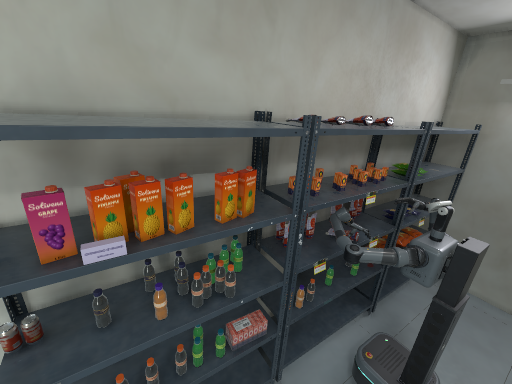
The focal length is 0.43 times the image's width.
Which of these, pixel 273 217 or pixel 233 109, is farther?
pixel 233 109

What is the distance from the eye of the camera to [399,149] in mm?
2432

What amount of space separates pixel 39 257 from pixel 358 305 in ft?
8.118

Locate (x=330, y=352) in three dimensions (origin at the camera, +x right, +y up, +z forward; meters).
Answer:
(0.630, -1.358, 1.968)

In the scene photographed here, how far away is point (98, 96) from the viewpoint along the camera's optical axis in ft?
3.078

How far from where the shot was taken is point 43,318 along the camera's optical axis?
39.88 inches

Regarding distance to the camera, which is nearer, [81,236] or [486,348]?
[81,236]

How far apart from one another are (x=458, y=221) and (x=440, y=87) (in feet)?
5.080

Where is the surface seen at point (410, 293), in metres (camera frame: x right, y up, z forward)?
(1.787, -1.174, 2.690)

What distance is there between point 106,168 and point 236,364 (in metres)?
1.598

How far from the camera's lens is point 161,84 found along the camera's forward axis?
41.21 inches

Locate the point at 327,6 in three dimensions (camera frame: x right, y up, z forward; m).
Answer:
(0.428, 1.112, 1.394)

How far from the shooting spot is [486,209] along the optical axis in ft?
8.305

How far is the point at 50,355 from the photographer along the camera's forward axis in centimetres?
87.2

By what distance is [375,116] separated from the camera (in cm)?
201.5

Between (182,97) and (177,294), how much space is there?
0.979 m

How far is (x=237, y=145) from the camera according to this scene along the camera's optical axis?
4.461 ft

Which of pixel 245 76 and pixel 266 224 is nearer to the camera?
pixel 266 224

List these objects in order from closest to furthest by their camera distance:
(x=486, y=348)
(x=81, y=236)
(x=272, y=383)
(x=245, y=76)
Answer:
(x=81, y=236) < (x=245, y=76) < (x=272, y=383) < (x=486, y=348)

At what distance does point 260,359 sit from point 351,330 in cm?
97.0

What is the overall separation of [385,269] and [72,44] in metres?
2.666

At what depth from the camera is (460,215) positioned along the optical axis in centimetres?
272.7

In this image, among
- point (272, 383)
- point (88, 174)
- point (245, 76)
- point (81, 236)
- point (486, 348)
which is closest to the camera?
point (81, 236)
